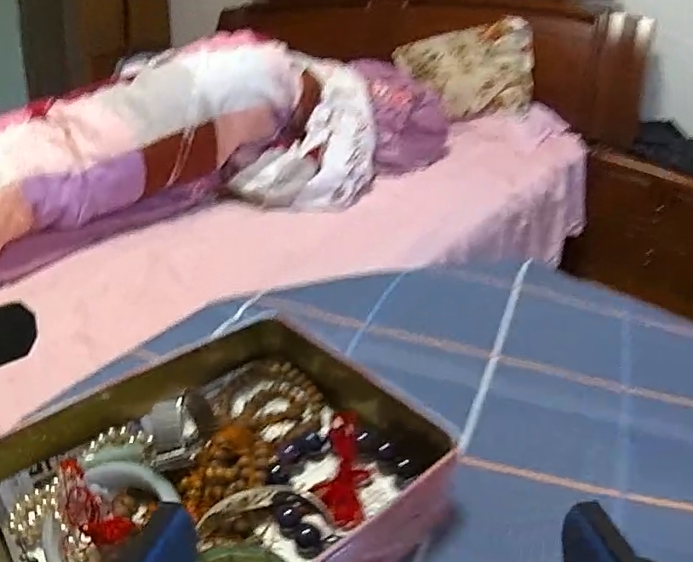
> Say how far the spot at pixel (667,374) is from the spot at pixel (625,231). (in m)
approx. 1.370 metres
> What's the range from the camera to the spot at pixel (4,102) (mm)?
approx. 2795 millimetres
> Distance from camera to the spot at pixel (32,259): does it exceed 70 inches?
no
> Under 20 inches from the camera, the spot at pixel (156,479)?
yes
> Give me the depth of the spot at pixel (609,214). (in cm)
approx. 150.5 centimetres
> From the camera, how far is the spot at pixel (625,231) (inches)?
approx. 58.6 inches
